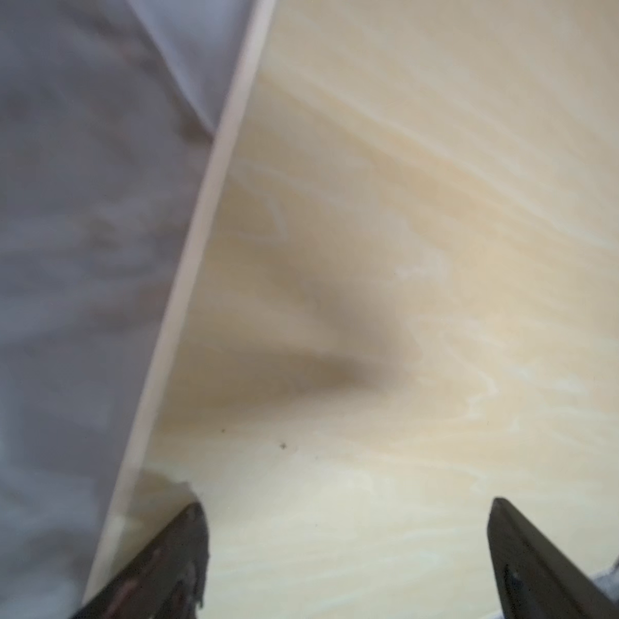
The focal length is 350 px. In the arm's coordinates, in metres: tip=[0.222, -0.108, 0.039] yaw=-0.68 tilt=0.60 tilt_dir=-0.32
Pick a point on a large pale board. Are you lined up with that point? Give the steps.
Large pale board: at (465, 280)
Spot straight below the gripper: (308, 460)
Gap right in the picture ~ 0.067 m
Gap up in the picture ~ 0.051 m
Picture right, in the arm's axes = (cos(yaw), sin(yaw)) = (cos(-0.68), sin(-0.68)) = (0.778, -0.629)
Picture up, in the arm's axes = (-sin(yaw), cos(yaw)) = (0.629, 0.778)
Move = gap right * picture right + gap up * picture up = 0.067 * (0.778, -0.629) + 0.051 * (0.629, 0.778) = (0.084, -0.002) m
Goal = tip + move = (0.222, -0.108) + (0.084, -0.002) = (0.306, -0.110) m
Distance to move = sqrt(0.084**2 + (-0.002)**2) = 0.084 m
Lined up (within 0.02 m)? 0.084 >= 0.02, so no
